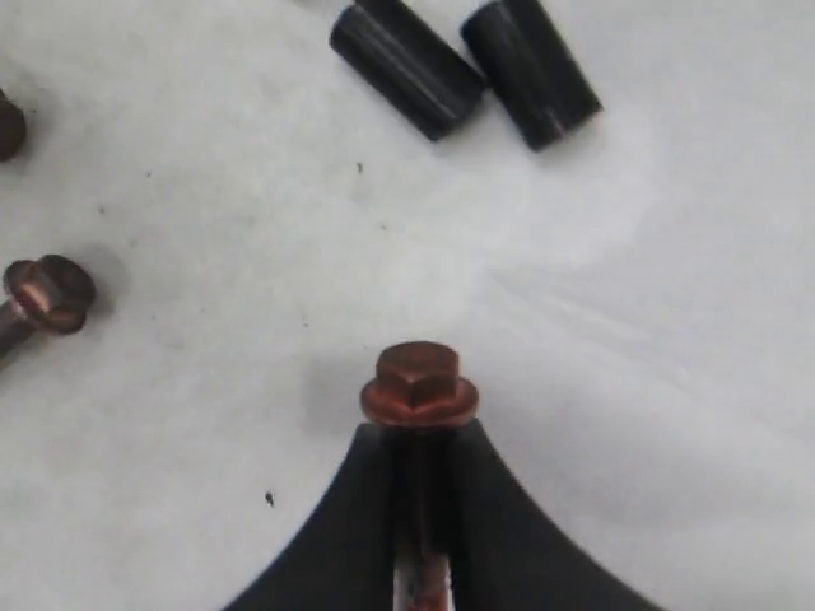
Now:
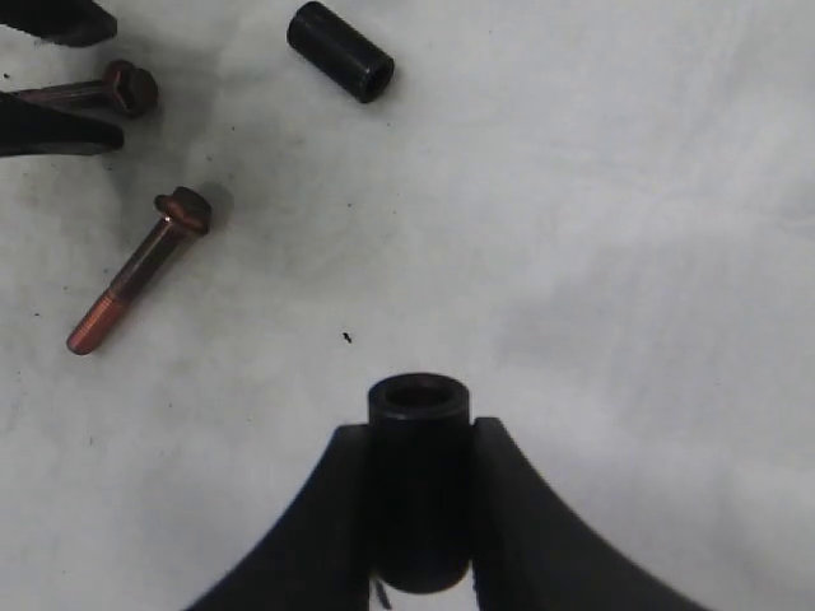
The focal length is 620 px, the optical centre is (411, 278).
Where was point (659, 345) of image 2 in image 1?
[597, 425]
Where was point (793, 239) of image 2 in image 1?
[737, 324]
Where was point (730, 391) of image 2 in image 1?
[665, 476]
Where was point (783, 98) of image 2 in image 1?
[739, 177]
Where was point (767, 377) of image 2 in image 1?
[701, 463]
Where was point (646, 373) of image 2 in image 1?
[582, 454]
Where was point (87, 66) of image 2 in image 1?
out of view
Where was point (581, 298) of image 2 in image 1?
[521, 370]
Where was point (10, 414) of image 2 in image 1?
out of view
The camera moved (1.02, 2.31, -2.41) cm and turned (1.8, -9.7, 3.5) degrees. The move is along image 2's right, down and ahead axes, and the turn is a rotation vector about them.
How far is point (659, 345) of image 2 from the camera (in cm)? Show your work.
In image 1: (597, 425)
Lens distortion: small
With the camera's turn undone = (597, 425) rotated by (-1.8, 9.7, -3.5) degrees = (731, 441)
Shift in y = 441 - 345 = 96 px
Pixels from centre = 441 - 278 = 163 px
Depth = (focal length * move down - pixels from centre * move ahead) / shift = (620 * 2.31 - 163 * (-2.41)) / 96 = (1432.2 - (-392.83)) / 96 = 1825.03 / 96 = 19.0 cm
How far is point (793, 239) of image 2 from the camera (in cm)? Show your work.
In image 1: (737, 324)
Lens distortion: small
With the camera's turn undone = (737, 324) rotated by (-1.8, 9.7, -3.5) degrees = (890, 324)
Shift in x = 890 - 793 = 97 px
Pixels from centre = 890 - 411 = 479 px
Depth = (focal length * move right - pixels from centre * move ahead) / shift = (620 * 1.02 - 479 * (-2.41)) / 97 = (632.4 - (-1154.39)) / 97 = 1786.79 / 97 = 18.4 cm
